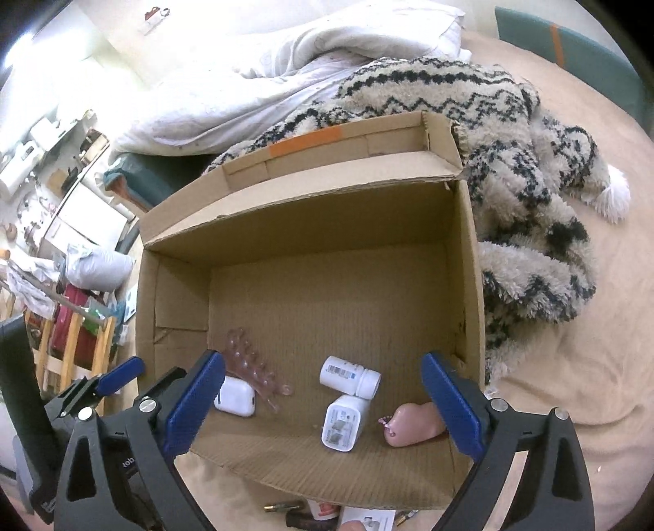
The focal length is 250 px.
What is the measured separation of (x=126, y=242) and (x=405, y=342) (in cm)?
259.5

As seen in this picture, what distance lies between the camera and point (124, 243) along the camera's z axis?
6.056 feet

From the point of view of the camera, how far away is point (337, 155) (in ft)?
0.92

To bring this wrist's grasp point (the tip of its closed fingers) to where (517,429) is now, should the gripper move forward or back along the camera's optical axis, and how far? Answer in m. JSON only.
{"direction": "back", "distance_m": 0.079}

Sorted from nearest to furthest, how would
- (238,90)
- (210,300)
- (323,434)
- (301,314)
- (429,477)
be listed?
(429,477) → (323,434) → (301,314) → (210,300) → (238,90)

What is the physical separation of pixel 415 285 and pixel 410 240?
0.04 metres

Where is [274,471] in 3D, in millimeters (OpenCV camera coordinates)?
(-36, 133, 138)

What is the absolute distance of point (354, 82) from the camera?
29.2 cm

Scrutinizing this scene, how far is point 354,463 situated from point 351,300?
0.461 feet

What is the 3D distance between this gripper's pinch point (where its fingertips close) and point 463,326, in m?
0.09

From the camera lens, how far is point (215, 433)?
19.0 cm

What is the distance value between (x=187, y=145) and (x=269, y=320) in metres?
0.42

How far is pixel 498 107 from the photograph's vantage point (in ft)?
0.61

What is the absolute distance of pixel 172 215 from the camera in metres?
0.25

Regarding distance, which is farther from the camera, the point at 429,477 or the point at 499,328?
the point at 499,328

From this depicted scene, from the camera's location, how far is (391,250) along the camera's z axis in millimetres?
220

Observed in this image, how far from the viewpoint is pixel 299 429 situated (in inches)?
8.38

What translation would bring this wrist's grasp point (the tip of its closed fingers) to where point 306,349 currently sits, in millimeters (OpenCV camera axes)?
(-19, 26, 105)

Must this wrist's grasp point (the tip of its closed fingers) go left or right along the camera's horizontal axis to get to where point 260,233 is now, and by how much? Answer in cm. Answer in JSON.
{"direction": "left", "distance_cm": 5.2}

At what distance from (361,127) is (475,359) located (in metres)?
0.27

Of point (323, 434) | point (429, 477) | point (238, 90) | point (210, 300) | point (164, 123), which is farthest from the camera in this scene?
point (238, 90)

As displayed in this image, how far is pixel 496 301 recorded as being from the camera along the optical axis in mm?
168

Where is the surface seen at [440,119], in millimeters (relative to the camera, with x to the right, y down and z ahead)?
(89, -127, 150)

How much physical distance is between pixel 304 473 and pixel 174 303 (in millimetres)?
215

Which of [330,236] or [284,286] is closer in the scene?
[330,236]

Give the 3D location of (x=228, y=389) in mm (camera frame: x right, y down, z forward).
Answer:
(-104, 114, 240)
